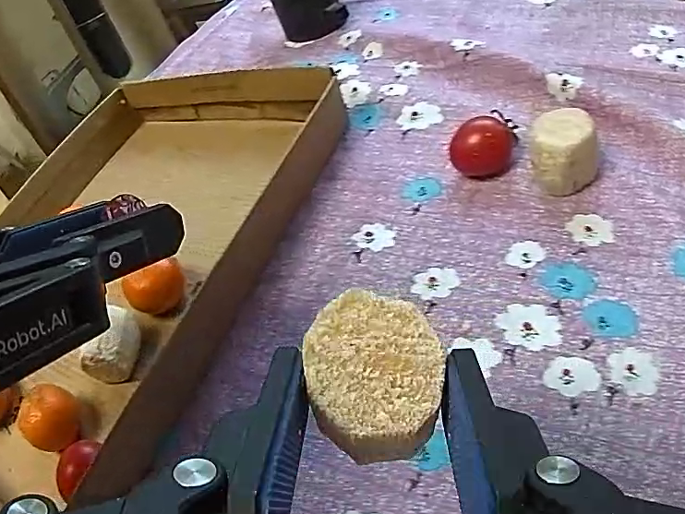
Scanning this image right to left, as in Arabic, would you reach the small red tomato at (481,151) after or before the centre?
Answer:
before
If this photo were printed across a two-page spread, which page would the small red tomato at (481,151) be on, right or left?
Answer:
right
